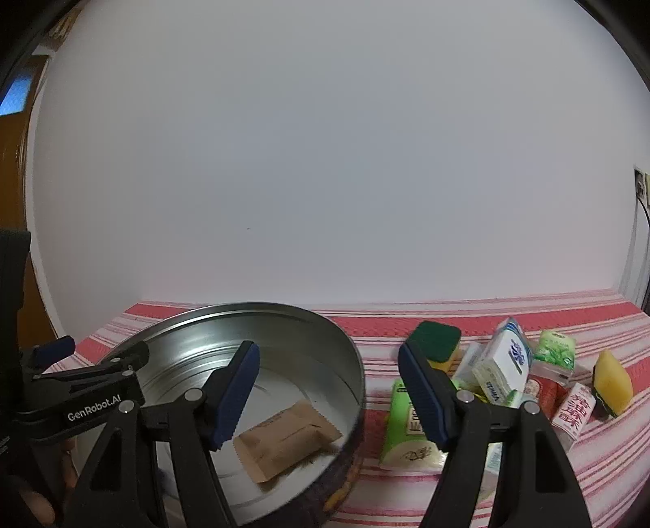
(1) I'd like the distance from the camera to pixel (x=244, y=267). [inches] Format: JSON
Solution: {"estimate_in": 16.4}
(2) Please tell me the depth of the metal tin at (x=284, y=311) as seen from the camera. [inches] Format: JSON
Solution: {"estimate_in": 10.5}
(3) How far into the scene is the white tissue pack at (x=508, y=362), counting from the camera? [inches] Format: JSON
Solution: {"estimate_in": 6.4}
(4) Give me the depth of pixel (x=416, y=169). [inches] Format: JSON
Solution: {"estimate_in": 12.4}
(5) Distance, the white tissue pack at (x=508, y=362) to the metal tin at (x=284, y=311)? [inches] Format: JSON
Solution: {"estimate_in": 9.0}
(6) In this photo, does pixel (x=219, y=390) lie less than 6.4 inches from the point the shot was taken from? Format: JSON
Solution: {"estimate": true}
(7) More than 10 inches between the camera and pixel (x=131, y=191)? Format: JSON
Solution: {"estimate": true}
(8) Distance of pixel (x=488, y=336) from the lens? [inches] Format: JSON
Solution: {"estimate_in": 10.6}
